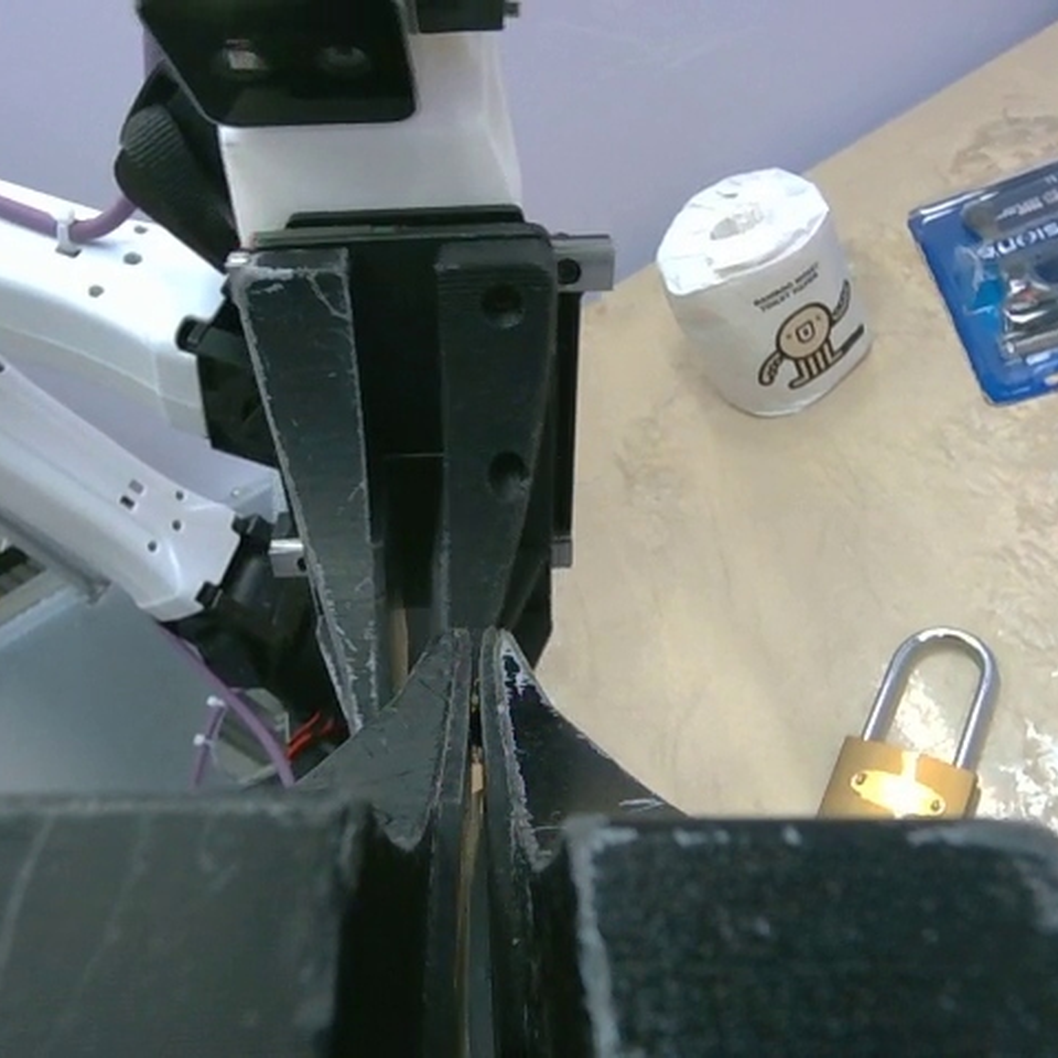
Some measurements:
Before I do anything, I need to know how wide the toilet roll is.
approximately 10.2 centimeters
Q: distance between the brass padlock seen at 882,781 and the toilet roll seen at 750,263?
approximately 28.4 centimeters
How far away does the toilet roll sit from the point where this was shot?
approximately 48.6 centimeters
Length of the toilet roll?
approximately 15.2 centimeters
